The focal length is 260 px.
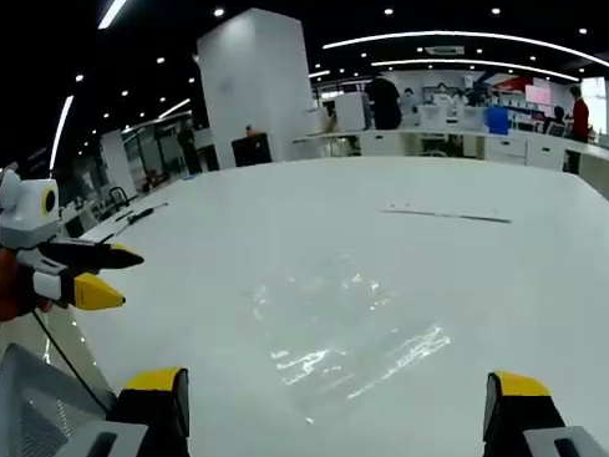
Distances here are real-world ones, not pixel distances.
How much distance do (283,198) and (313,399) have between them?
0.62 m

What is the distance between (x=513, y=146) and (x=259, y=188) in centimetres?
233.9

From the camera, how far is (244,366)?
25.6 cm

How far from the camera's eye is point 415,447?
13.8 centimetres

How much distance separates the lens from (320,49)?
4.57m

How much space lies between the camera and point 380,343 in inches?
9.85

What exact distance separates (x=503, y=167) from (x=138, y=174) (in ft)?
20.30

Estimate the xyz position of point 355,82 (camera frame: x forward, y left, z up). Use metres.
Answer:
(5.256, -1.068, 3.356)

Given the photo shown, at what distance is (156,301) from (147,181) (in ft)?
19.32

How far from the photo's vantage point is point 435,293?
0.30 meters

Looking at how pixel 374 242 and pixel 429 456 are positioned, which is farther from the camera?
pixel 374 242

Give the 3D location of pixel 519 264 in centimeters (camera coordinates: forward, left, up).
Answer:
(29.3, -32.1, -5.1)

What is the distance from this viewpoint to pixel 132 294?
0.44 m

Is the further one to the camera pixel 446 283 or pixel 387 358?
pixel 446 283

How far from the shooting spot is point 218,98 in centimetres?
272.4

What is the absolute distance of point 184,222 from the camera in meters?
0.77

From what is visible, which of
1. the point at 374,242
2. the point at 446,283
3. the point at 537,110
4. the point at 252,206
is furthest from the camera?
the point at 537,110

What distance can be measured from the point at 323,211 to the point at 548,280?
49.4 cm

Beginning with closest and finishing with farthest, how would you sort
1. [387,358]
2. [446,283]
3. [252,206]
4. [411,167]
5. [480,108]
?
[387,358], [446,283], [252,206], [411,167], [480,108]

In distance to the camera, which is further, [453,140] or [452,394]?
[453,140]

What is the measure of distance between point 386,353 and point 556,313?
22.6 centimetres

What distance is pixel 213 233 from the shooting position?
0.63 m

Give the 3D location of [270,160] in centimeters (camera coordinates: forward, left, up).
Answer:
(268.9, 36.3, 72.0)
